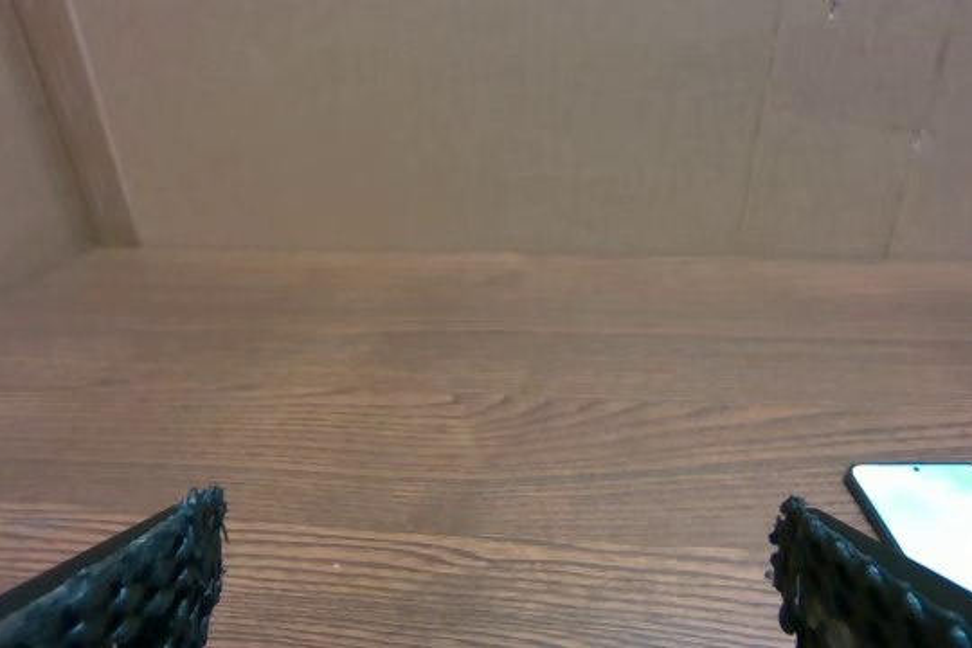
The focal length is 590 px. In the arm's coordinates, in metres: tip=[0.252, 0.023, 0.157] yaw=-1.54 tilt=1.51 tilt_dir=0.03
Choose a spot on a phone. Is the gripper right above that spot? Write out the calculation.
Phone: at (945, 513)
Going straight down, the gripper lands: below the image
Error right in the image ≈ 0.226 m
Error up in the image ≈ 0.146 m
Image right, in the arm's axes = (cos(yaw), sin(yaw)) = (cos(-1.54), sin(-1.54)) = (0.031, -1.000)
Image up, in the arm's axes = (-sin(yaw), cos(yaw)) = (1.000, 0.031)
Move = error right × image right + error up × image up = 0.226 × (0.031, -1.000) + 0.146 × (1.000, 0.031) = (0.153, -0.221) m
New position = tip + move = (0.252, 0.023) + (0.153, -0.221) = (0.405, -0.198) m
Length of the move = √(0.153² + (-0.221)²) = 0.269 m
Lined up (within 0.02 m)? 0.269 ≥ 0.02, so no
